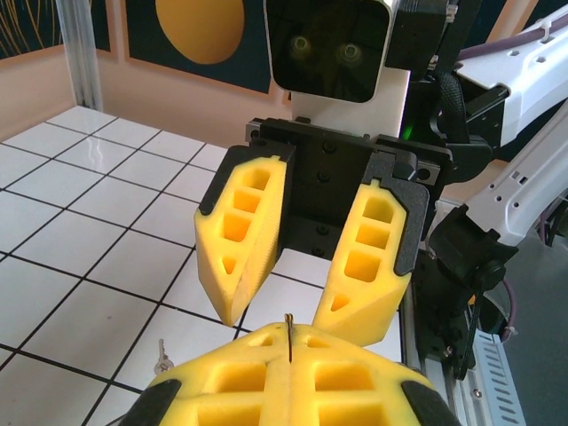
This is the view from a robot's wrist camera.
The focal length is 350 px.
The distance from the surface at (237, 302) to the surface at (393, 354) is 373 millimetres.
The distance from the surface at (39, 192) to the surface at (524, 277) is 793 millimetres.
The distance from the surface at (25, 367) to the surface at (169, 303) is 148 millimetres.
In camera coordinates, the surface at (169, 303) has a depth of 422 millimetres.
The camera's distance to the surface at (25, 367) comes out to 335 millimetres.
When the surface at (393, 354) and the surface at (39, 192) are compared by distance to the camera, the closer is the surface at (393, 354).
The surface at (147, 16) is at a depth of 684 millimetres.
